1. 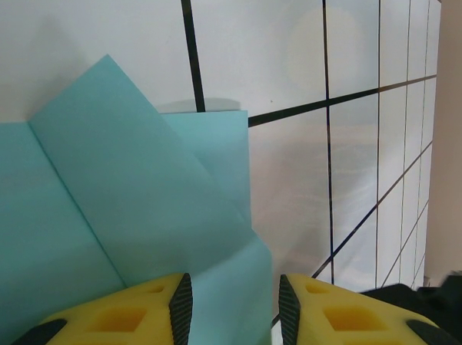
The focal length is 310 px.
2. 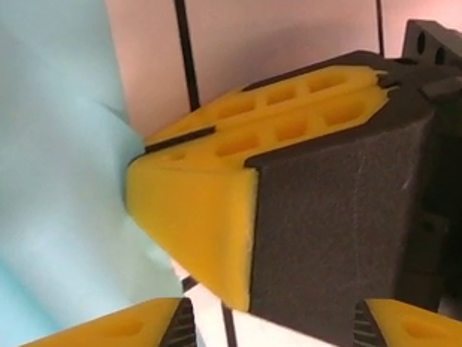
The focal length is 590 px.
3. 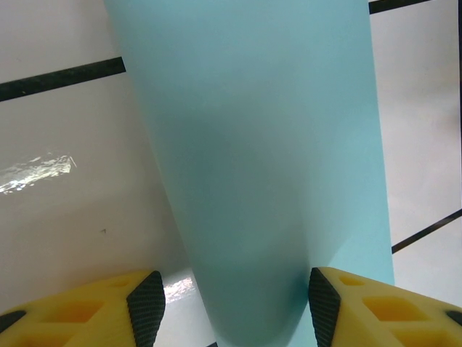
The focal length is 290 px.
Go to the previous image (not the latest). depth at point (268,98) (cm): 14.8
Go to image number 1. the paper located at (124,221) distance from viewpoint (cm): 8.1
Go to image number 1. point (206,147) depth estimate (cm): 10.4
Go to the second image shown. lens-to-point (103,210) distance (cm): 14.6
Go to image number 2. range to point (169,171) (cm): 13.2
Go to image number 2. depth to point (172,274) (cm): 16.5
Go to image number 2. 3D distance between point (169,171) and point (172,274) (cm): 4.3
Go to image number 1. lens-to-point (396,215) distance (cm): 33.1
